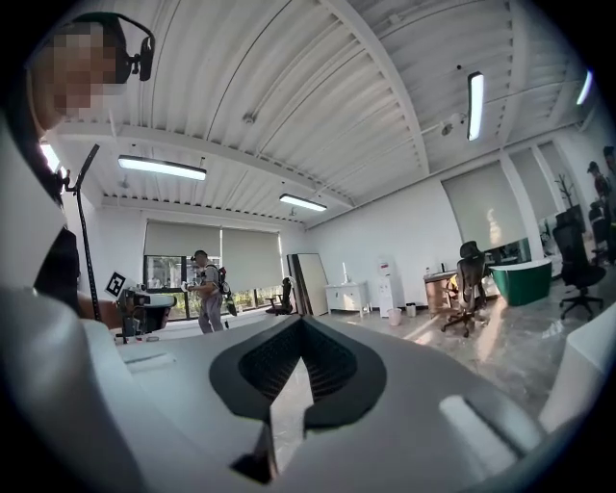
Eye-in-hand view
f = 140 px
[request] Tell me the distance between the spot at x=345, y=204 and the spot at x=323, y=142.
A: 4.5 ft
B: 3.2 ft
C: 6.3 ft
[reply] C
[request] What's the depth to the spot at x=409, y=173?
A: 15.5 ft
B: 8.9 ft
[reply] B
[request] Which of the spot at x=191, y=219 or the spot at x=338, y=279 is the shorter distance from the camera?
A: the spot at x=191, y=219
B: the spot at x=338, y=279
[reply] A
[request] From where the camera stands, is the spot at x=323, y=142 or the spot at x=345, y=204 closer?
A: the spot at x=323, y=142
B: the spot at x=345, y=204
[reply] A
[request] Which object, the spot at x=320, y=284 or the spot at x=347, y=170, has more distance to the camera?
A: the spot at x=347, y=170
B: the spot at x=320, y=284
[reply] B
[request] Please compute the straight-line distance between the spot at x=320, y=284 and the spot at x=347, y=170.
A: 10.7 ft
B: 22.1 ft
C: 31.9 ft
D: 15.4 ft
[reply] A
[request] Could you tell me how far apart the spot at x=338, y=279 and the spot at x=191, y=219 really are?
A: 3.5 ft
B: 14.4 ft
C: 7.1 ft
D: 29.1 ft
[reply] B
